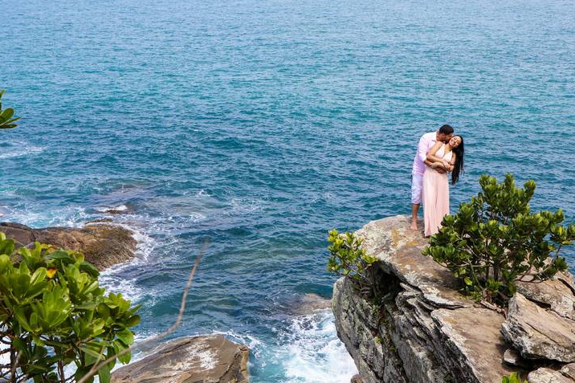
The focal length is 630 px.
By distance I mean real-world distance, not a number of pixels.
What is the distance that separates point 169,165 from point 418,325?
28.6 m

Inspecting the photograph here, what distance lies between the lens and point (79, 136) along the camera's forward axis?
1742 inches

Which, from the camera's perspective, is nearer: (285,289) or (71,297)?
(71,297)

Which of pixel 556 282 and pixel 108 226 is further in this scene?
pixel 108 226

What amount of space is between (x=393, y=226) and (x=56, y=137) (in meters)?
34.7

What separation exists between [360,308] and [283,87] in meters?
46.5

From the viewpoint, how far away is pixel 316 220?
106ft

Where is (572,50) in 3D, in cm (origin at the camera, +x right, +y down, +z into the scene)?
(3441, -1702, 7811)

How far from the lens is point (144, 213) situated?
105 ft

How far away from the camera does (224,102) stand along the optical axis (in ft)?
178

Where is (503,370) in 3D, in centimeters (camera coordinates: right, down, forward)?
(341, 283, 1010)

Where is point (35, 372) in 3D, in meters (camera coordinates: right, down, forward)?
(-2.18, 1.57, 5.33)

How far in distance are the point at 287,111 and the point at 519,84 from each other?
76.6ft

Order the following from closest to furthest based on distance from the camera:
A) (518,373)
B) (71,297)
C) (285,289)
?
(71,297)
(518,373)
(285,289)

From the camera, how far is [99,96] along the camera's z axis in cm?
5545

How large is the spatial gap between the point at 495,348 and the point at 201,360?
1210 cm

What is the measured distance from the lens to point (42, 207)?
32.2m

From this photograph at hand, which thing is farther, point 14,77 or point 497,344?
point 14,77

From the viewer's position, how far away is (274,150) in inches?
1660

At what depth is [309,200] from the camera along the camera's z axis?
34.6 m

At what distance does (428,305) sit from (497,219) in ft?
7.23

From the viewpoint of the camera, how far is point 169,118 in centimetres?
4926

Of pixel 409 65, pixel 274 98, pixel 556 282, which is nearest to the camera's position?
pixel 556 282
